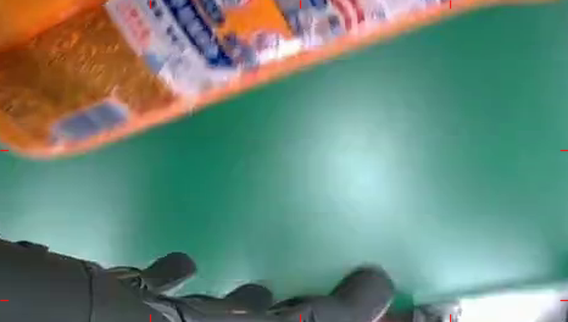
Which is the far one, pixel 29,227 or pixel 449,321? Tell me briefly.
Probably pixel 449,321.

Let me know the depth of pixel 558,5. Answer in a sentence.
That's 9.9 inches.

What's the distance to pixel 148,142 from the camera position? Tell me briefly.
About 12.9 inches.

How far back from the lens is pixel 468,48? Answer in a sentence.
Pixel 468,48 sits about 10.7 inches away.

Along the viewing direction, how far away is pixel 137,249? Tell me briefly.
Roughly 19.8 inches.

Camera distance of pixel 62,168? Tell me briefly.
Around 14.0 inches.

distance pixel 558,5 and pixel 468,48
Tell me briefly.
Just about 1.7 inches.

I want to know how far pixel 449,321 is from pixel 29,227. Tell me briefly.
Approximately 23.8 inches.

